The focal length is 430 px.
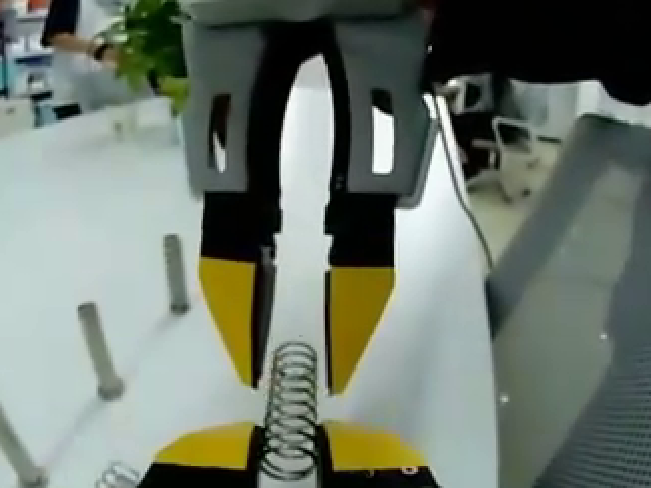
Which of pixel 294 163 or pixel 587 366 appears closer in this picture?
pixel 587 366

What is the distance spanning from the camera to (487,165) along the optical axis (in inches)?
132.34

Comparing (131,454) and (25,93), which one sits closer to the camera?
(131,454)

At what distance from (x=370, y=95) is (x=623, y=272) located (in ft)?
0.635

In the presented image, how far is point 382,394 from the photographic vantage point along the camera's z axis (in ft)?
0.750

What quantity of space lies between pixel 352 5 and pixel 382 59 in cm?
2.0

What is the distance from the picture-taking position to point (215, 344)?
0.262 meters

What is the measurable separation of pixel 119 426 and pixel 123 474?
0.033 meters

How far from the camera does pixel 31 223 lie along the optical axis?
42.1 cm

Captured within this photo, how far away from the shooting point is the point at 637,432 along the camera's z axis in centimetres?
13.5

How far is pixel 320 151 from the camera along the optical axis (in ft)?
2.463

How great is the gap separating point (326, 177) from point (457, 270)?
28.8 cm

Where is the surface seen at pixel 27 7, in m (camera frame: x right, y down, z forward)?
(-3.422, -2.721, 3.449)

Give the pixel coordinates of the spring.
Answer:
[292, 410]

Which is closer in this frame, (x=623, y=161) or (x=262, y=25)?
(x=262, y=25)

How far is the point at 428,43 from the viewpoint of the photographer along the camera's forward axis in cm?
12.8

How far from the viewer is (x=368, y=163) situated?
0.132 m

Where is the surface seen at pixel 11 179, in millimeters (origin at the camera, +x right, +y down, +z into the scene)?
(-545, -106, 587)
